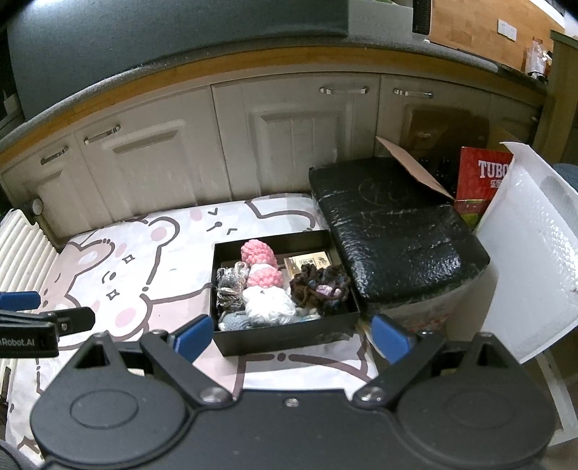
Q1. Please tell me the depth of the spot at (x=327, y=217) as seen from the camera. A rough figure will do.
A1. Roughly 48 cm from the viewpoint.

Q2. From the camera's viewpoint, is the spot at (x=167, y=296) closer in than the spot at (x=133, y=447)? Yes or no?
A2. No.

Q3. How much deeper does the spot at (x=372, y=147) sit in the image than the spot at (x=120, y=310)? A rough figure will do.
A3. The spot at (x=372, y=147) is 17 cm farther back.

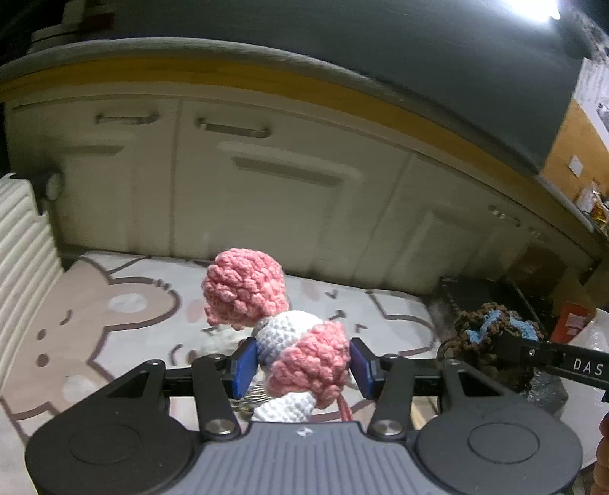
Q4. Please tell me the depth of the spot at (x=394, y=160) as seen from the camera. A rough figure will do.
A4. Roughly 40 cm from the viewpoint.

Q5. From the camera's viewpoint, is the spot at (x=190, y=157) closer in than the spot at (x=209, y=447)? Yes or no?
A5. No.

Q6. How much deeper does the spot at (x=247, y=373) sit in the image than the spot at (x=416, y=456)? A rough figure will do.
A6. The spot at (x=247, y=373) is 6 cm farther back.

